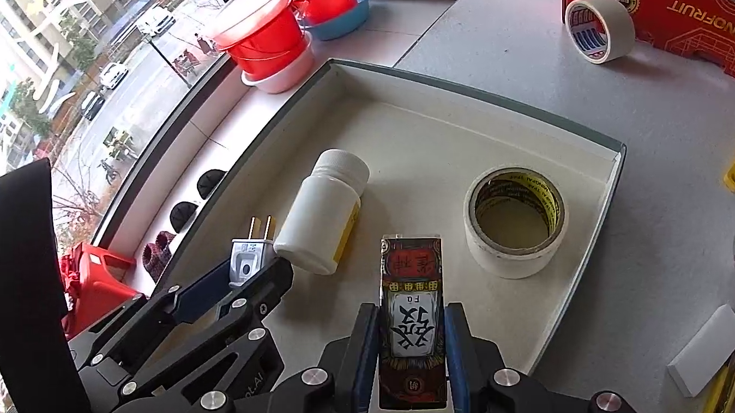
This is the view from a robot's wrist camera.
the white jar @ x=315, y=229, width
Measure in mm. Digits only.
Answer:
35
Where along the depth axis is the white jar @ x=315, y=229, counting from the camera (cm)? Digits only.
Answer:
16.0
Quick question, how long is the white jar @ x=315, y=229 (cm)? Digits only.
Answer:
6.7
